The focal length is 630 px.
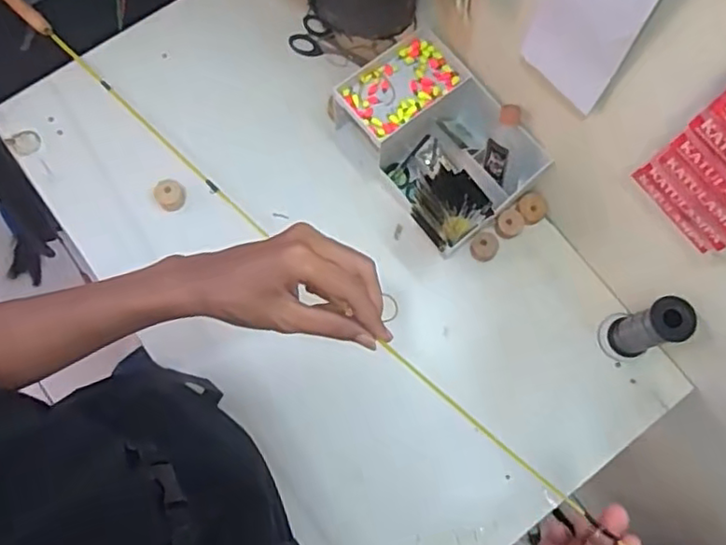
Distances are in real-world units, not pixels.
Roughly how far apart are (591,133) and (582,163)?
2.02 inches

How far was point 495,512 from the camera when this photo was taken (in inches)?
27.41

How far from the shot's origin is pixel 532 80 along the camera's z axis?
68.8cm

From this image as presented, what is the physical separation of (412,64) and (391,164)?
121 millimetres

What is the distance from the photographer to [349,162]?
2.664 feet

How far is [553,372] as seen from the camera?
751mm

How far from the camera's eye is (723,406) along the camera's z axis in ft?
2.442

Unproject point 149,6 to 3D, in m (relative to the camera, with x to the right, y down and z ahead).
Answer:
(-0.289, -0.361, 0.868)

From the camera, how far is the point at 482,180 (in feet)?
2.493

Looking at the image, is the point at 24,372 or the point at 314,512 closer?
the point at 24,372

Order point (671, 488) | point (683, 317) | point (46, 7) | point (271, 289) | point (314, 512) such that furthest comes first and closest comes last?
point (671, 488) → point (46, 7) → point (314, 512) → point (683, 317) → point (271, 289)

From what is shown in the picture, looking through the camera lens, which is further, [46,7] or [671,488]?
[671,488]

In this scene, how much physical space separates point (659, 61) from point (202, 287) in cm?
40.4

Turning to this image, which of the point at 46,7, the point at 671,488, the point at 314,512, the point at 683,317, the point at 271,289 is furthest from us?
the point at 671,488

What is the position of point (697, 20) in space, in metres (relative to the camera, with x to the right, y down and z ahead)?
(0.245, -0.184, 0.461)

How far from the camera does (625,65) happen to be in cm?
54.0

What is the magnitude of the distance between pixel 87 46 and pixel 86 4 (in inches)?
2.18

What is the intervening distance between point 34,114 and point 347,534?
0.650m

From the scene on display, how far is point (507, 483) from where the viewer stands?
2.317 ft

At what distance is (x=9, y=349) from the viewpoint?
1.418 ft

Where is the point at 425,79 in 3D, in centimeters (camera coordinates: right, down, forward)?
(7.6, -23.0, 75.7)

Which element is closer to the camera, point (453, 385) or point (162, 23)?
point (453, 385)

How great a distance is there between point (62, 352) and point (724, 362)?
643mm
